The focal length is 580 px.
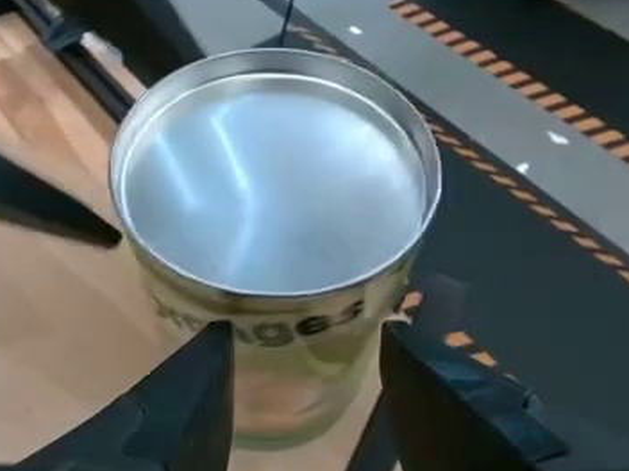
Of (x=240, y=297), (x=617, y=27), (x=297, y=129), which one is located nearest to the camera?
(x=240, y=297)

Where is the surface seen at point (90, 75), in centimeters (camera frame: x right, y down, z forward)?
(-19.1, -13.6, 47.6)

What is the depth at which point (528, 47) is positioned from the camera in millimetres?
1955

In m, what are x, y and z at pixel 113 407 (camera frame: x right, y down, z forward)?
(-0.025, 0.021, 0.068)

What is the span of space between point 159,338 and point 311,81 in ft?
0.355

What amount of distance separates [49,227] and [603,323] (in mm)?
1447

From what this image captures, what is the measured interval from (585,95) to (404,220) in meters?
1.942

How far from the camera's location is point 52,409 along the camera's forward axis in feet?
0.596

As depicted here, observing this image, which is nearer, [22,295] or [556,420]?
[556,420]

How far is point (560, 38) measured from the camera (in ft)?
6.555

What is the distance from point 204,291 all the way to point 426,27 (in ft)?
6.723

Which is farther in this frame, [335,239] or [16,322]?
[16,322]

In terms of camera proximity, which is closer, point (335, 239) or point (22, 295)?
point (335, 239)

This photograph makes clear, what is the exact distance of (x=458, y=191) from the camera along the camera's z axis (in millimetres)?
1567

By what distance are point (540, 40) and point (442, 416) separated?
214.5 centimetres

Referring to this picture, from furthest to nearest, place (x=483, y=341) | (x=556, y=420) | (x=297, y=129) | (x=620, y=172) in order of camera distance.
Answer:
(x=620, y=172) → (x=483, y=341) → (x=297, y=129) → (x=556, y=420)

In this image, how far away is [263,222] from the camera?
4.73 inches

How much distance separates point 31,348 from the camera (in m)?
0.192

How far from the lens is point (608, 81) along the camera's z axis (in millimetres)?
1888

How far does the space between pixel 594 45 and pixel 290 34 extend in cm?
99.6

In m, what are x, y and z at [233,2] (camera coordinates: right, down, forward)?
(-0.295, -0.835, 2.061)

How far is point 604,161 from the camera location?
5.530 feet

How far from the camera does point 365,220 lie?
121 millimetres
